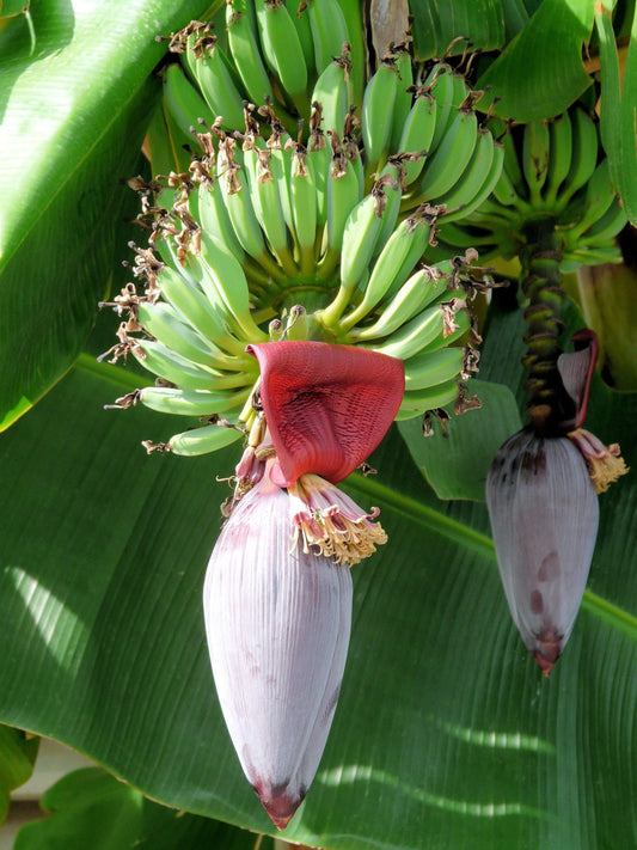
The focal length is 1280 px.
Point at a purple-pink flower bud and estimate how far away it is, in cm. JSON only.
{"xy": [275, 644], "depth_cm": 91.0}
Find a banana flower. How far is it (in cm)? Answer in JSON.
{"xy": [293, 561], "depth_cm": 92.9}
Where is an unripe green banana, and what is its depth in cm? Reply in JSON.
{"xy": [269, 207], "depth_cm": 106.0}
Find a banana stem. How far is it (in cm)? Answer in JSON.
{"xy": [543, 328], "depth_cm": 129.2}
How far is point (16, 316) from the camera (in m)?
1.131
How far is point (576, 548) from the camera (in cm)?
115.2
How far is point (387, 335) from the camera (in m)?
1.074
